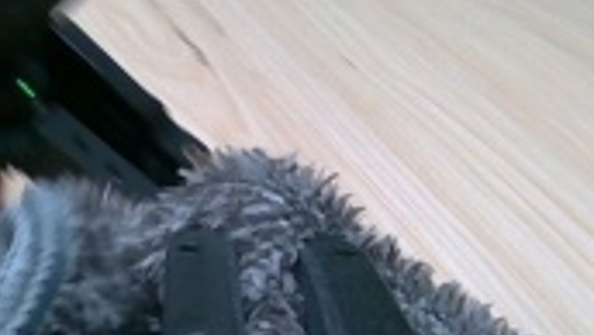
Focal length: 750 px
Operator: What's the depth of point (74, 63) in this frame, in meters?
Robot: 0.187 m.
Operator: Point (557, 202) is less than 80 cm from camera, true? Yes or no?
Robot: Yes.
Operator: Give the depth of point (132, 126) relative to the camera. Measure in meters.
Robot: 0.190 m.
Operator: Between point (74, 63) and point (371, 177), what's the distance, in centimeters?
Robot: 21.1 cm.
